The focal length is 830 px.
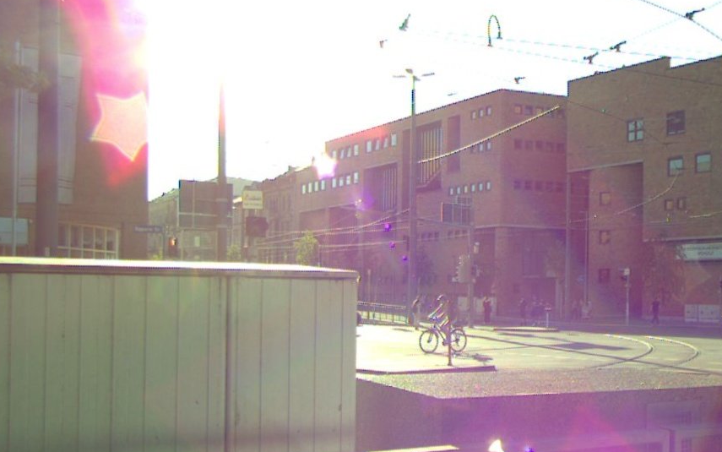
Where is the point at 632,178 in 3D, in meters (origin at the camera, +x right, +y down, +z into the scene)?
(24.05, -3.97, 72.30)

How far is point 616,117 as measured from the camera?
72.2 m

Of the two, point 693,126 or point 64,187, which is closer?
point 64,187

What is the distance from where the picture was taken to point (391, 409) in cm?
1081

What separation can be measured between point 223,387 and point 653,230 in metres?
54.2

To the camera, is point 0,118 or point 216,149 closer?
point 0,118

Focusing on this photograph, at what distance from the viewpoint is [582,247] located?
68.1 m

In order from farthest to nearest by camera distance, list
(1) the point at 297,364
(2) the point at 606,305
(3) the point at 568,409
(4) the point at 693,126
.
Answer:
(2) the point at 606,305, (4) the point at 693,126, (1) the point at 297,364, (3) the point at 568,409

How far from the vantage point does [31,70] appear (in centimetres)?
1465

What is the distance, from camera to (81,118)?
27.8m

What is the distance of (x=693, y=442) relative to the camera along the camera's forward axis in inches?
331

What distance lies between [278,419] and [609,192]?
220 ft

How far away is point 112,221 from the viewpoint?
30.5 meters

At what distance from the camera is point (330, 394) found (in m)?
12.4

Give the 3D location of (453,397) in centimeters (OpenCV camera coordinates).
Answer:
(138, 244, 1208)

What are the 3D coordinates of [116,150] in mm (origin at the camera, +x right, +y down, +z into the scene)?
(-7922, -2304, 28139)

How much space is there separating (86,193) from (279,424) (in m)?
19.7

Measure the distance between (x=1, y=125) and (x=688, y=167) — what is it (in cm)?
5438

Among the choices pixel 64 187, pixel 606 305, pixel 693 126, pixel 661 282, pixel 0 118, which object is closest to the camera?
pixel 64 187

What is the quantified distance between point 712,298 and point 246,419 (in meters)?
60.4

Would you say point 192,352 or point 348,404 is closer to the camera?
point 348,404

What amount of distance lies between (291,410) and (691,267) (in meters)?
60.9

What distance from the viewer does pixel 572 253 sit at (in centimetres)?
6864
